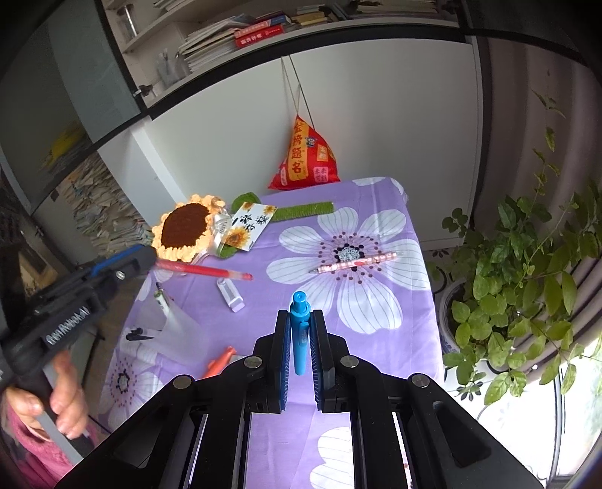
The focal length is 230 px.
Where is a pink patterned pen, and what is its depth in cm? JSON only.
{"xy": [385, 257], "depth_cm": 32.4}
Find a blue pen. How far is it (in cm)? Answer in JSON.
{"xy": [300, 308], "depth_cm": 11.0}
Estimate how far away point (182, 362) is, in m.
0.293
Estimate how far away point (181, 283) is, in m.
0.431
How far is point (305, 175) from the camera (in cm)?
54.0
